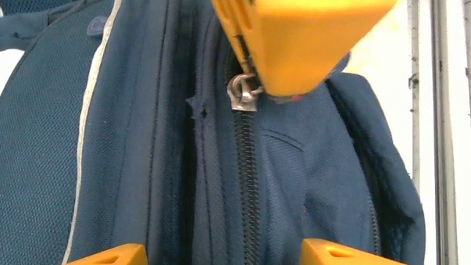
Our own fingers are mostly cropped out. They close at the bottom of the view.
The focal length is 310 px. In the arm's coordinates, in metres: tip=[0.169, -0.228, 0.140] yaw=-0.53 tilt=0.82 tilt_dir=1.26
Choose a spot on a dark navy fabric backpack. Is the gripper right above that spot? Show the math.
Dark navy fabric backpack: pixel (110, 141)
Where the gripper would land: (224, 258)
Error right in the picture ≈ -0.045 m
Error up in the picture ≈ 0.042 m
Picture right, in the arm's axes = (cos(yaw), sin(yaw)) = (cos(-0.53), sin(-0.53)) = (0.863, -0.506)
Picture up, in the arm's axes = (-sin(yaw), cos(yaw)) = (0.506, 0.863)
Move = error right × picture right + error up × picture up = -0.045 × (0.863, -0.506) + 0.042 × (0.506, 0.863) = (-0.018, 0.059) m
Target = tip + move = (0.169, -0.228) + (-0.018, 0.059) = (0.151, -0.169) m
Distance to move = √((-0.018)² + 0.059²) = 0.062 m
Lined up (within 0.02 m)? 0.062 ≥ 0.02, so no
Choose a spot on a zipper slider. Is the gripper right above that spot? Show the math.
Zipper slider: pixel (244, 91)
Where the gripper would land: (224, 258)
Error right in the picture ≈ 0.008 m
Error up in the picture ≈ 0.052 m
Picture right, in the arm's axes = (cos(yaw), sin(yaw)) = (cos(-0.53), sin(-0.53)) = (0.863, -0.506)
Picture up, in the arm's axes = (-sin(yaw), cos(yaw)) = (0.506, 0.863)
Move = error right × picture right + error up × picture up = 0.008 × (0.863, -0.506) + 0.052 × (0.506, 0.863) = (0.033, 0.041) m
Target = tip + move = (0.169, -0.228) + (0.033, 0.041) = (0.202, -0.187) m
Distance to move = √(0.033² + 0.041²) = 0.053 m
Lined up (within 0.02 m)? 0.053 ≥ 0.02, so no
